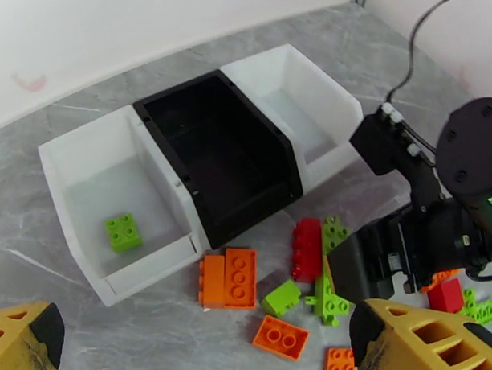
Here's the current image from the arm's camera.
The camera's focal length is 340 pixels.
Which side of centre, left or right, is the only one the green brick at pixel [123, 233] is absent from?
right
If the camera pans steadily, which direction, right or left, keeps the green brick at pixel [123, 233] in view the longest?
left
